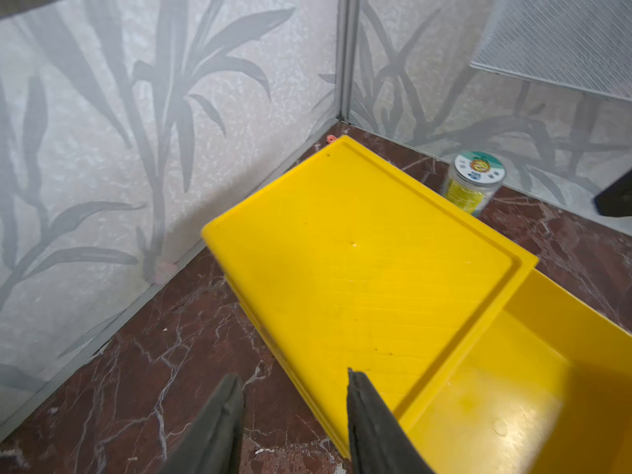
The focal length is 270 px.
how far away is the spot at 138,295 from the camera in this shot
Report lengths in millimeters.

Approximately 448 millimeters.

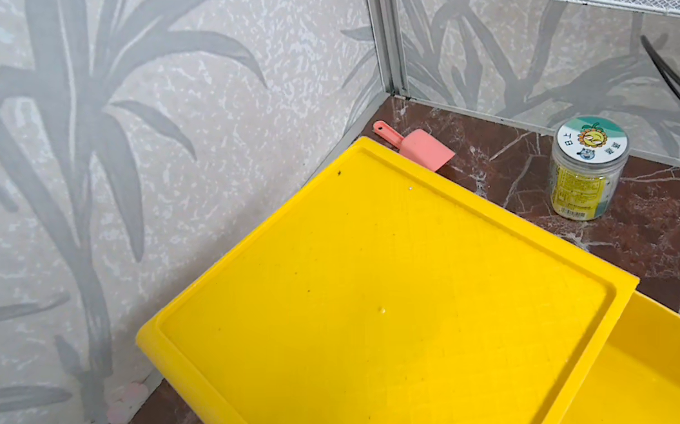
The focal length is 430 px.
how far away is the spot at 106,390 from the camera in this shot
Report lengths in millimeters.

Approximately 497 millimeters.

